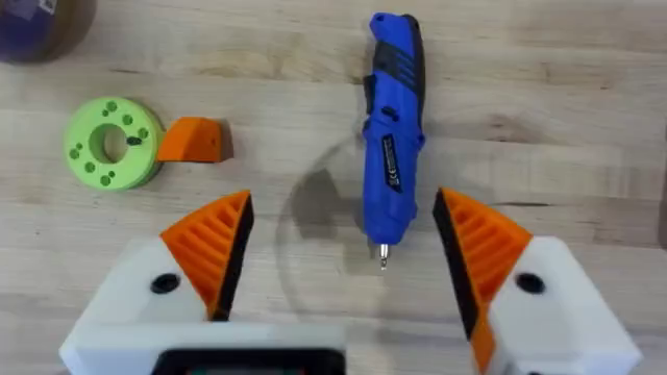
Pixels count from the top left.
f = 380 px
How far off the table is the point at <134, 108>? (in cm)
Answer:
2.0
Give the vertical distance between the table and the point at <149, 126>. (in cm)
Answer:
2.0
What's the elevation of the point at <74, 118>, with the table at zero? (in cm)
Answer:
1.9
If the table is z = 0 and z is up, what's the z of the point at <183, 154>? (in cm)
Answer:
8.6
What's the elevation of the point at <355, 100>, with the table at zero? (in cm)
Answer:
0.0
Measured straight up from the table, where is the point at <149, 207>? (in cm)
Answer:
0.0
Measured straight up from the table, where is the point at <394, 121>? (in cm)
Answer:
3.8
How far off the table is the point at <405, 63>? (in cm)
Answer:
3.7
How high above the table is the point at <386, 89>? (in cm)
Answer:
3.6
